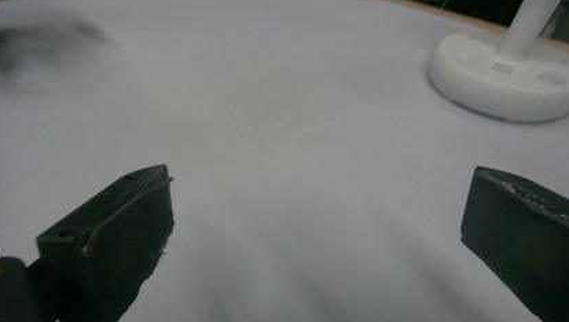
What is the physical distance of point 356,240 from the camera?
157 millimetres

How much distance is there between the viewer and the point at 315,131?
22.1 centimetres

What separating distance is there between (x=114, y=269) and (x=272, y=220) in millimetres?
106

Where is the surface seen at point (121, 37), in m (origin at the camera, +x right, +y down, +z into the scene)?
(-0.180, -0.136, 0.328)

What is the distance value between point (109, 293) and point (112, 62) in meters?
0.291

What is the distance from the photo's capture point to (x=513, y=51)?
23.9 cm

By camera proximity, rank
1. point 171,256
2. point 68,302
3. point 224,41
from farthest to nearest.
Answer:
point 224,41
point 171,256
point 68,302

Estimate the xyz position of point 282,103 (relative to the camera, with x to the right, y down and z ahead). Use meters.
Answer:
(-0.002, -0.047, 0.245)

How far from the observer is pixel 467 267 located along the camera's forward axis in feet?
0.483

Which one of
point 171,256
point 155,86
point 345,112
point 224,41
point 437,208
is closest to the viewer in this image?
point 171,256

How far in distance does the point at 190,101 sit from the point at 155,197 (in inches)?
7.19

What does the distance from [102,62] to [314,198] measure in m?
0.254

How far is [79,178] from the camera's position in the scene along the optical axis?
183 millimetres

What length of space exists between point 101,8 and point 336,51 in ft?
1.036

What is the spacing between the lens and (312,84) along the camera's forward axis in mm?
268

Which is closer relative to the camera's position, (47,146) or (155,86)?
(47,146)

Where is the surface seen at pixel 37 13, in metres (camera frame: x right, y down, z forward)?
(-0.309, -0.185, 0.372)

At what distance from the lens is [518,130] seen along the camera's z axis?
228mm

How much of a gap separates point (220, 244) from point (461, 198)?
14.2 centimetres

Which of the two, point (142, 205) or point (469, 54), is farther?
point (469, 54)

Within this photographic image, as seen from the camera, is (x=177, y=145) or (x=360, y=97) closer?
(x=177, y=145)

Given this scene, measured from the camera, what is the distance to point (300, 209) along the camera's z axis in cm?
17.0

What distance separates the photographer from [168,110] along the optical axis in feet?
0.771
